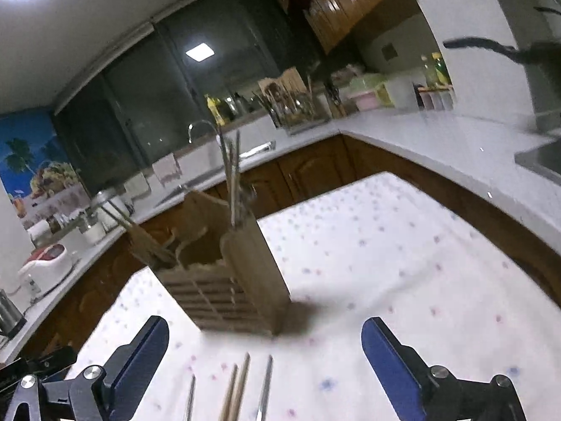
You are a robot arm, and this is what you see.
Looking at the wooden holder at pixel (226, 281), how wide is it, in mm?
153 mm
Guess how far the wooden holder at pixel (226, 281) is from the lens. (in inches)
10.7 in
